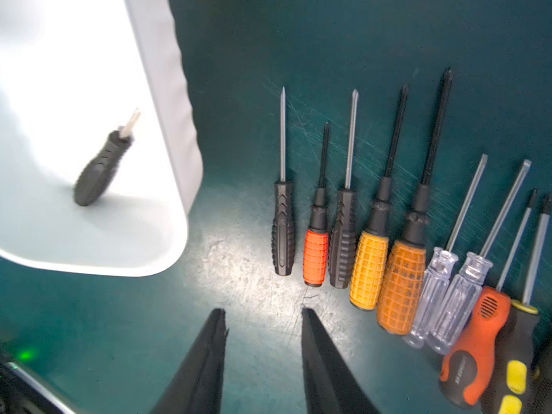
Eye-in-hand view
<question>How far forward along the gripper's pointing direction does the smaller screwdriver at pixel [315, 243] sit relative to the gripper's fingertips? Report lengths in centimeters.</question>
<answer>About 10.3cm.</answer>
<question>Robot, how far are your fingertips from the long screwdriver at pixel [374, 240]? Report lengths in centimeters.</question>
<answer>My estimate: 12.9cm.</answer>
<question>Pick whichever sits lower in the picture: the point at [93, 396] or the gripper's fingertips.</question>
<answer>The point at [93, 396] is lower in the picture.</answer>
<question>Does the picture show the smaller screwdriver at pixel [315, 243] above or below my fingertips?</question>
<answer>The smaller screwdriver at pixel [315, 243] appears above the fingertips in the picture.</answer>
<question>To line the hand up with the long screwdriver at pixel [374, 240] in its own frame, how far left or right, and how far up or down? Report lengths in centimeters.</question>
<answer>Move the gripper 8.2cm right and 3.1cm down.</answer>
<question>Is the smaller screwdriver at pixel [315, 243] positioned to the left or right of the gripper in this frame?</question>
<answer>Right, judging by the image.</answer>
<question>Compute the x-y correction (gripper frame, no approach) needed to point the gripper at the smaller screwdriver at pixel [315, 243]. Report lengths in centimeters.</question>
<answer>The gripper should go 4.1cm right and 4.1cm down.</answer>
